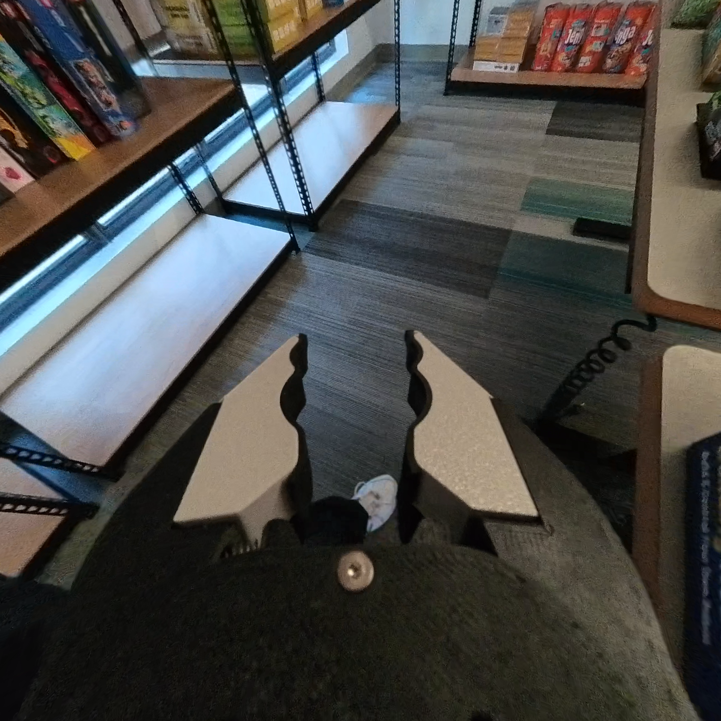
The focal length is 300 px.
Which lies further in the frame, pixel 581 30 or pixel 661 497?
pixel 581 30

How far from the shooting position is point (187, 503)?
0.211 ft

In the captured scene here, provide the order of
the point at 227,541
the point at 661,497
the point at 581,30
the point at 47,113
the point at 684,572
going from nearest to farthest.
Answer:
the point at 227,541 < the point at 684,572 < the point at 661,497 < the point at 47,113 < the point at 581,30

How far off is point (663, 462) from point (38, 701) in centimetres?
37.6

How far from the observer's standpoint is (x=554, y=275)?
4.172 feet

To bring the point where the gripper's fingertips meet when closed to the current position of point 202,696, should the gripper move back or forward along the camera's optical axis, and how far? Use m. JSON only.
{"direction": "back", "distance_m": 0.115}

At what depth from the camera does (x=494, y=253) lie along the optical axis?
1368 millimetres

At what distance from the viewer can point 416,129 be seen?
2.011 metres

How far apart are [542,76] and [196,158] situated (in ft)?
7.407

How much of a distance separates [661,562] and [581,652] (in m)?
0.295

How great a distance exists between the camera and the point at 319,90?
2.117 meters

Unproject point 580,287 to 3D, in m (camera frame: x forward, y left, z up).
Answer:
(1.227, -0.892, 0.298)

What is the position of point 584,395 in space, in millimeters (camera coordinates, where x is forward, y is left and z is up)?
(1002, -742, -116)

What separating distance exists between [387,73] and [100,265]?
2.690m

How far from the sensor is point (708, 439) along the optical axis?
24.3 centimetres

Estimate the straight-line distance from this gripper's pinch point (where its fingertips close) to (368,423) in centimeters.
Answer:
91.3

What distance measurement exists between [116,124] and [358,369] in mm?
985

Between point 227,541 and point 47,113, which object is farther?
point 47,113

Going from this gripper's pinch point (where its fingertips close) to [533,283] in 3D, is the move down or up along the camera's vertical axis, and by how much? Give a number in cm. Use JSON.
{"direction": "up", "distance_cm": 30.7}

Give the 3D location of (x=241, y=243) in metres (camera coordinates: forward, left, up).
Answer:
(1.466, 0.578, 0.567)

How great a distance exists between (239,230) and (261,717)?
1.748 meters

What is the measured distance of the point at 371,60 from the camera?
8.522 ft

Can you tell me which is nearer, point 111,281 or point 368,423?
point 368,423

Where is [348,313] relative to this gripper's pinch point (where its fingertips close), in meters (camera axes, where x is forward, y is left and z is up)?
(1.135, 0.049, 0.186)

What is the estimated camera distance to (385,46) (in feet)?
8.548

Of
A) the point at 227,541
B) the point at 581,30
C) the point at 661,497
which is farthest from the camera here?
the point at 581,30

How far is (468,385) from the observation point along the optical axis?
9.8 centimetres
